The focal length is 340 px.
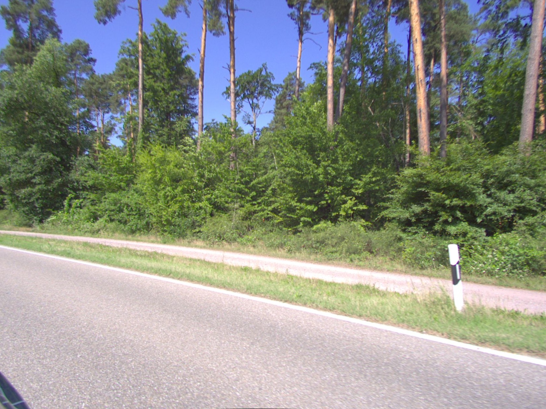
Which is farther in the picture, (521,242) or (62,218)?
(62,218)

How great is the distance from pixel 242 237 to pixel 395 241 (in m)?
8.51

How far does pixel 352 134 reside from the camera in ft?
60.6

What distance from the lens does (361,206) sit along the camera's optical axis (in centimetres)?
1706

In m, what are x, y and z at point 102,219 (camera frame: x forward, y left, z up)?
(26.97, 13.72, -1.16)

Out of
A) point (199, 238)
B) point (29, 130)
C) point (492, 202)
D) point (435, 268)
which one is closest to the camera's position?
point (435, 268)

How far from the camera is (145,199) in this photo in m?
23.1

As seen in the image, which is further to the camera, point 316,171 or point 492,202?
point 316,171

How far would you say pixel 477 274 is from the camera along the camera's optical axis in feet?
33.2

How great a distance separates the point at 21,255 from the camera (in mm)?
10954

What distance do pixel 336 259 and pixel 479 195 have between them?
5.62 m

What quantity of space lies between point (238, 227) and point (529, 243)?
12.9 meters

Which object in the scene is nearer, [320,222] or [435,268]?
[435,268]

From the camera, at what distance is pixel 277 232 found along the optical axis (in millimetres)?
21153

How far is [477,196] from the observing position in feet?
40.8

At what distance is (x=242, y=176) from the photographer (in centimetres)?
2152

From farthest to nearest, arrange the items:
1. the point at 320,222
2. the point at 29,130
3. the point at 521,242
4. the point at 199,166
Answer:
1. the point at 29,130
2. the point at 199,166
3. the point at 320,222
4. the point at 521,242

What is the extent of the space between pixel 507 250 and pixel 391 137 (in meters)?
18.6

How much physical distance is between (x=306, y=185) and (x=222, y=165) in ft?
32.6

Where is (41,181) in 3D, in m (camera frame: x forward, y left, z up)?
(28.68, 20.00, 1.93)

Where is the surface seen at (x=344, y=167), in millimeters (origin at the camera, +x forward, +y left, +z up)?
(16165, -3348, 1700)

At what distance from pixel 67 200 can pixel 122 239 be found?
11.0 meters

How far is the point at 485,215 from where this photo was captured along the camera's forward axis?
12.5m
